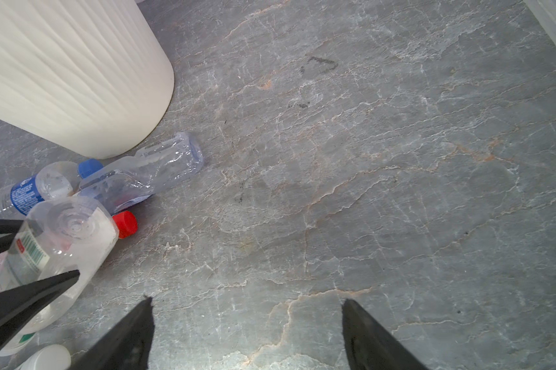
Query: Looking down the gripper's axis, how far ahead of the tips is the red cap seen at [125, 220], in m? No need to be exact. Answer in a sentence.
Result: Moving straight along its axis, the tool tip reaches the level of the red cap seen at [125, 220] after 0.17 m.
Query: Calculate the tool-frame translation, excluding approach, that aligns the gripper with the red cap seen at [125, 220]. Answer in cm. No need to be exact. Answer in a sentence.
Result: To line the gripper up with the red cap seen at [125, 220] in its own frame, it should move 15 cm left and 7 cm down.
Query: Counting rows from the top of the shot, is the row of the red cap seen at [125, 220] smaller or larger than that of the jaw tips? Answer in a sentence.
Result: The row number is smaller for the red cap seen at [125, 220].
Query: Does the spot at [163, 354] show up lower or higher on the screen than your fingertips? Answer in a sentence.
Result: The spot at [163, 354] is lower in the image.
